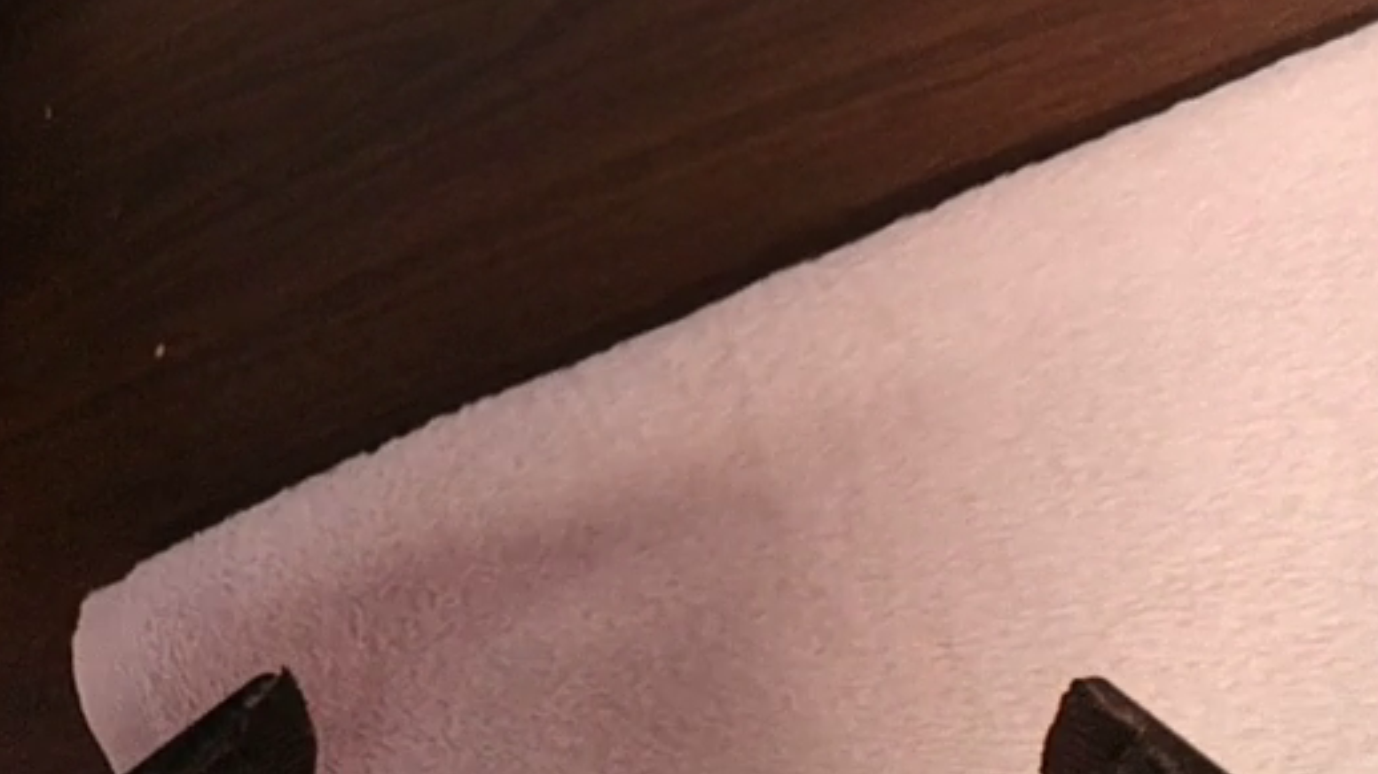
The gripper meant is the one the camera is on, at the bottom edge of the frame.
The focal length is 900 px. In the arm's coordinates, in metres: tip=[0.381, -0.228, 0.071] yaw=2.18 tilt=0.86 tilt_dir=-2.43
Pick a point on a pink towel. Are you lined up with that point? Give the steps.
Pink towel: at (732, 605)
Spot straight below the gripper: (718, 713)
Offset right in the image ≈ 0.003 m
Offset up in the image ≈ 0.020 m
Image right, in the arm's axes = (cos(yaw), sin(yaw)) = (cos(2.18), sin(2.18)) = (-0.572, 0.820)
Image up, in the arm's axes = (-sin(yaw), cos(yaw)) = (-0.820, -0.572)
Move = offset right * image right + offset up * image up = 0.003 * (-0.572, 0.820) + 0.020 * (-0.820, -0.572) = (-0.018, -0.009) m
Goal = tip + move = (0.381, -0.228) + (-0.018, -0.009) = (0.363, -0.237) m
Distance to move = sqrt((-0.018)^2 + (-0.009)^2) = 0.02012 m
Lined up (within 0.02 m)? 0.02012 >= 0.02, so no
